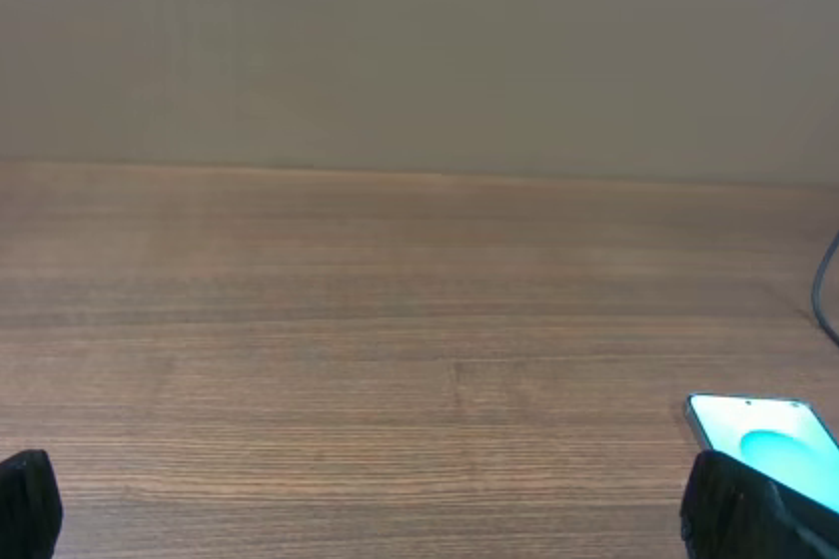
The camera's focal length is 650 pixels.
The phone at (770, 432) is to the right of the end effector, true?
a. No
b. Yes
b
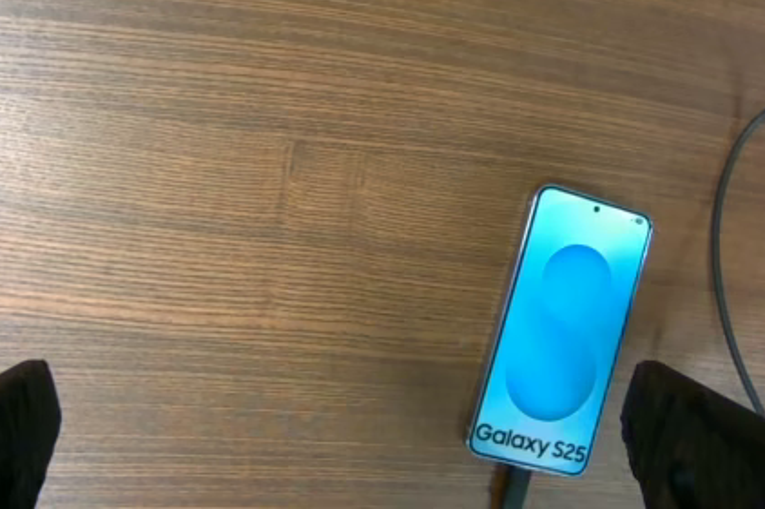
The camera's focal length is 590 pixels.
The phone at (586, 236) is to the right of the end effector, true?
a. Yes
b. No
a
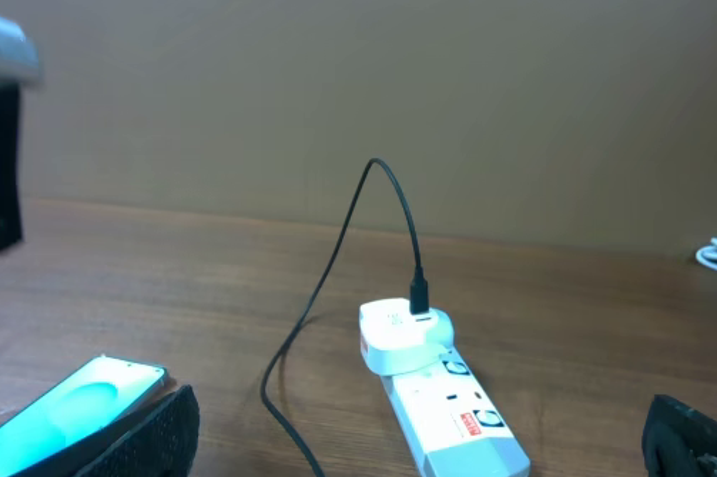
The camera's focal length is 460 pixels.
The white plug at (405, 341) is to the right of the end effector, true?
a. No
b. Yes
a
